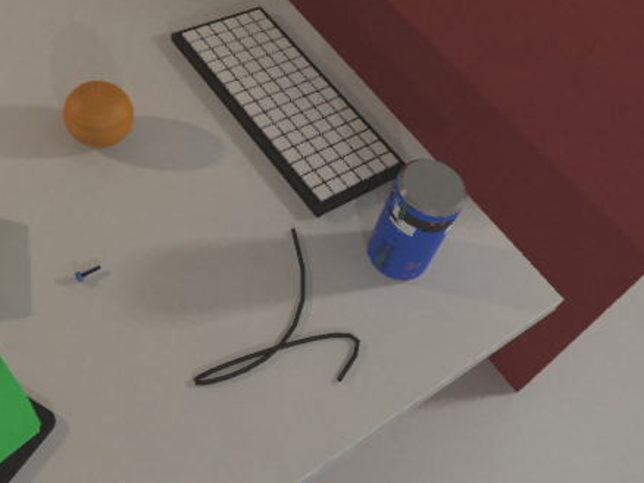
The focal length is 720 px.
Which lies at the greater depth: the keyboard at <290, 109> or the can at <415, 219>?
The more distant is the keyboard.
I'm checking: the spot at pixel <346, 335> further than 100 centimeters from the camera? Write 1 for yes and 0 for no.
0
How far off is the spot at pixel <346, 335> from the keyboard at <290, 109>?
Estimated: 27.9 centimeters.
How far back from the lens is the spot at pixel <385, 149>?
Approximately 81.2 centimeters.
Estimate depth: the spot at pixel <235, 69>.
The spot at pixel <235, 69> sits about 83.5 centimeters away.
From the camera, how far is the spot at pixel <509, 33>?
That's 106.6 centimeters.
